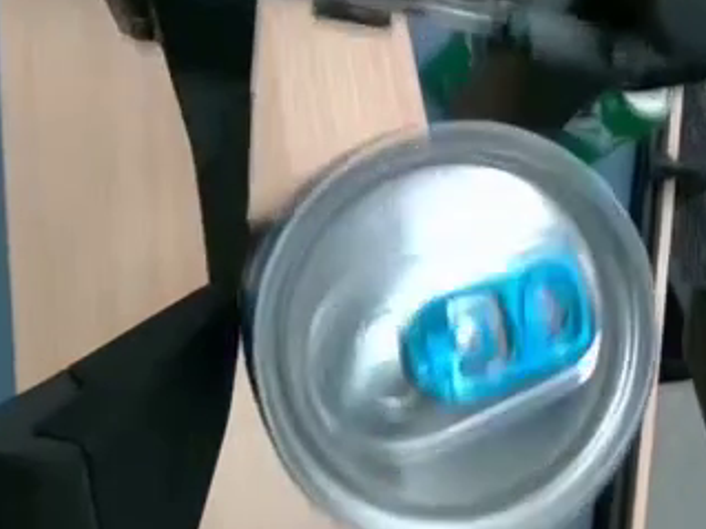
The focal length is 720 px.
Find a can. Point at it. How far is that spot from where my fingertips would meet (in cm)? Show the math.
Where the fingertips would meet: pixel (476, 318), depth ≈ 10.9 cm
Can: pixel (452, 324), depth ≈ 9.4 cm
Ahead = object depth − fingertip depth = 9.4 − 10.9 = -1.5 cm
Right of the fingertips ≈ -0.5 cm
Down from the fingertips ≈ -0.2 cm
Distance = √(ahead² + right² + down²) = √((-1.5)² + (-0.5)² + (-0.2)²) = 1.6 cm
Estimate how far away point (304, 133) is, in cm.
34.6
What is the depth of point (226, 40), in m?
0.153
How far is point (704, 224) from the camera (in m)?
0.972
